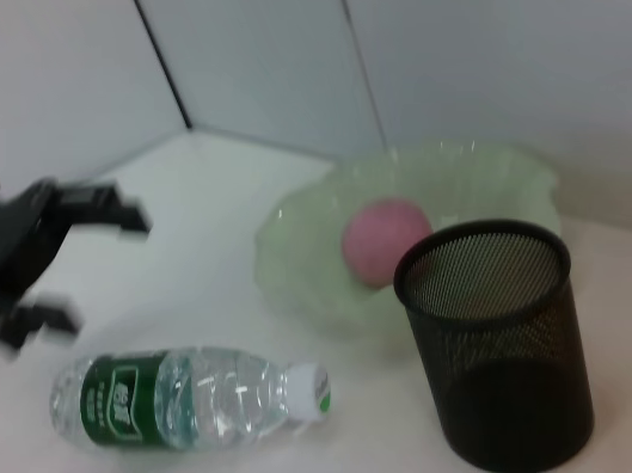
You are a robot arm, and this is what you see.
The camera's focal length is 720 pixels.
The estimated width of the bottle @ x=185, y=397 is 6.0 cm.
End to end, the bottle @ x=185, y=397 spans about 18.3 cm.
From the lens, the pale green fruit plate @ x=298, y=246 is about 57.3 cm away.
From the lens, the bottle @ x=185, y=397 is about 43.2 cm away.
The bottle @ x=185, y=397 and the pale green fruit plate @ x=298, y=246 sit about 17.8 cm from each other.
